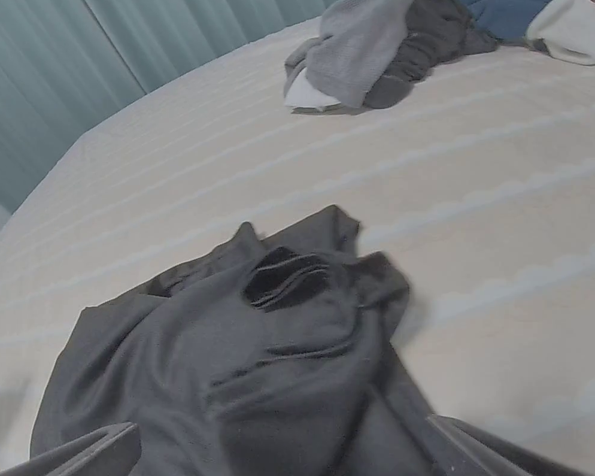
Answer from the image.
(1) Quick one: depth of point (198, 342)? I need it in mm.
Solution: It's about 187 millimetres away.
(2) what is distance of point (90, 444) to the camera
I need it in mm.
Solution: 61 millimetres or so.
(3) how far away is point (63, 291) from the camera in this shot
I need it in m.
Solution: Approximately 0.344 metres.
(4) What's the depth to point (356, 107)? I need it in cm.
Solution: Looks like 36.0 centimetres.
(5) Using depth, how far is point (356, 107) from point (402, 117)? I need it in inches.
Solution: That's roughly 2.3 inches.
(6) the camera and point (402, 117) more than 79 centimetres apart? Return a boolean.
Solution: False
